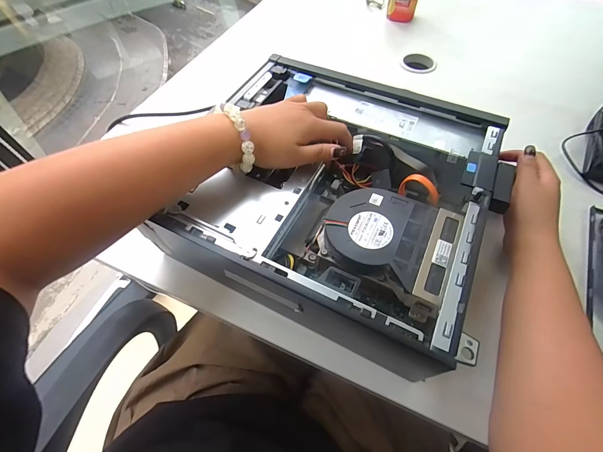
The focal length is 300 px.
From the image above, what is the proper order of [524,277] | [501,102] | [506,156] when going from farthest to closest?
1. [501,102]
2. [506,156]
3. [524,277]

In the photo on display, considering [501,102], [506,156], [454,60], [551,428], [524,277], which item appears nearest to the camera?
[551,428]

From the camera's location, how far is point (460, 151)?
1.077 feet

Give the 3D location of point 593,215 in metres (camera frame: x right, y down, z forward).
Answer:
(0.361, -0.013, 0.370)

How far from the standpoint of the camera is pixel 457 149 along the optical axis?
329mm

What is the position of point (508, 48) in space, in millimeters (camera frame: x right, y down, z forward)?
(418, -359, 604)

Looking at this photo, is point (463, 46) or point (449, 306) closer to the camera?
point (449, 306)

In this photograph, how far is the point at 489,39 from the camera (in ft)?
2.029

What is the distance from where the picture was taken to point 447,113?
1.151 feet

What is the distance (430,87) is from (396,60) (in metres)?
0.093

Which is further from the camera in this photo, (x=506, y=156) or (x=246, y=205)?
(x=506, y=156)

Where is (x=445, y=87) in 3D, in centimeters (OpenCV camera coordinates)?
(25.7, -24.8, 53.4)

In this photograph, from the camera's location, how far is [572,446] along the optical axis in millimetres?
200

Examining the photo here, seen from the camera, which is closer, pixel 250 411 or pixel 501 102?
pixel 250 411

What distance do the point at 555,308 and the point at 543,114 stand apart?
37.6 cm

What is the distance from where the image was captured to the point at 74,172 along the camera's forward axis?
21.2 cm

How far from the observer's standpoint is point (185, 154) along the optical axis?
255mm

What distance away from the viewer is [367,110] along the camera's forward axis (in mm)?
370

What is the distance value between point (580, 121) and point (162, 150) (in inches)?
23.44

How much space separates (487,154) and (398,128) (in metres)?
0.098

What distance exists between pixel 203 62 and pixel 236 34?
0.106 meters

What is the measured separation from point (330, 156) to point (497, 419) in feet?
0.891

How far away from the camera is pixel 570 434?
0.669 feet
